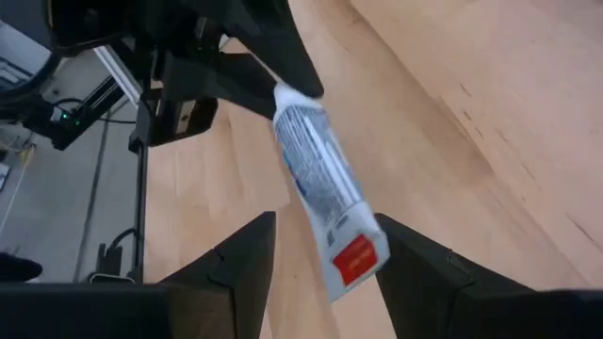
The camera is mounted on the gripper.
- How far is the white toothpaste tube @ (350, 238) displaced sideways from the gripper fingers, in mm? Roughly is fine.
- Right: 5 millimetres.
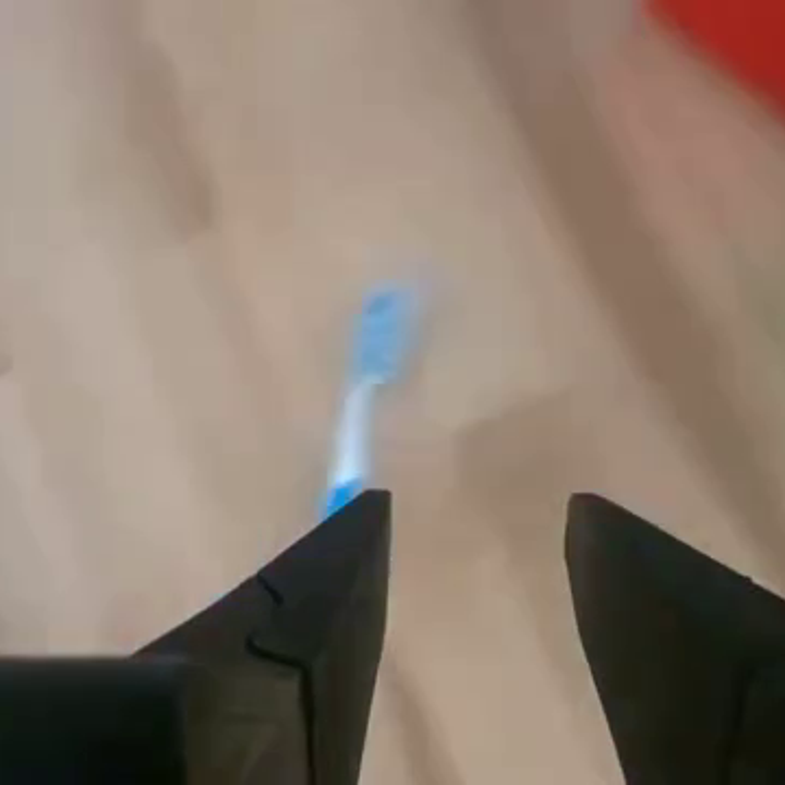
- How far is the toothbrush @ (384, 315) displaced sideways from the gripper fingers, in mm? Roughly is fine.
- Left: 25 millimetres.
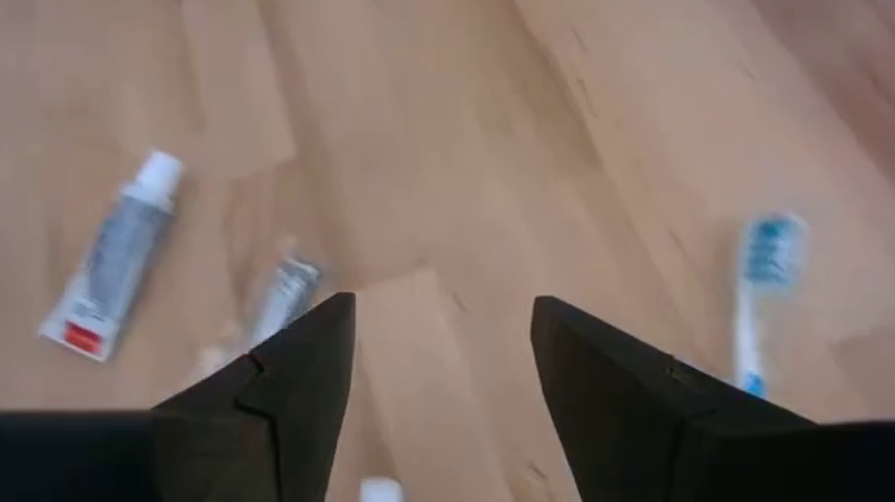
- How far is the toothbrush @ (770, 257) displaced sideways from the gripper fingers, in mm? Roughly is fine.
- Right: 133 millimetres.
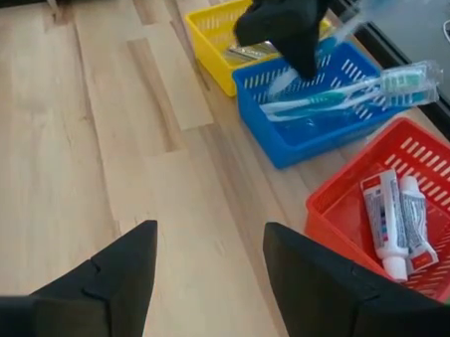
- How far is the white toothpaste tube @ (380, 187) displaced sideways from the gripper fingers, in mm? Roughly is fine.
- Right: 177 millimetres.
